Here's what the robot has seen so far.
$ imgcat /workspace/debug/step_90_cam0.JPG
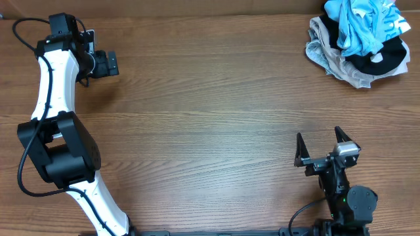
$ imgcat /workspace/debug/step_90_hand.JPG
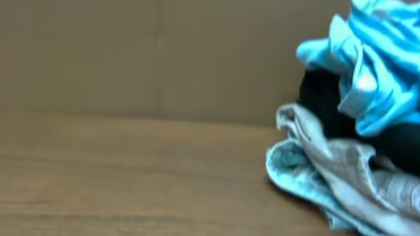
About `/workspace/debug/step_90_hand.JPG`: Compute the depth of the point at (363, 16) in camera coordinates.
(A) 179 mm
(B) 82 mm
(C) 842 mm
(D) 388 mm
(D) 388 mm
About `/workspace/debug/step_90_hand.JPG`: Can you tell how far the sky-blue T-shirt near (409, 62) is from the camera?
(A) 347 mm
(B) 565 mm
(A) 347 mm
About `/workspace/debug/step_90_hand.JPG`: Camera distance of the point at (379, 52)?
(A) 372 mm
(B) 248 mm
(A) 372 mm
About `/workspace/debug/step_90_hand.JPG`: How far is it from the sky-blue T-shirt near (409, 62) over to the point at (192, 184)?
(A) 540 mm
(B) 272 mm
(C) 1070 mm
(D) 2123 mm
(B) 272 mm
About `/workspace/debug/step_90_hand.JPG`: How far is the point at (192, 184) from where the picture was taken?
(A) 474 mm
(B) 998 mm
(A) 474 mm
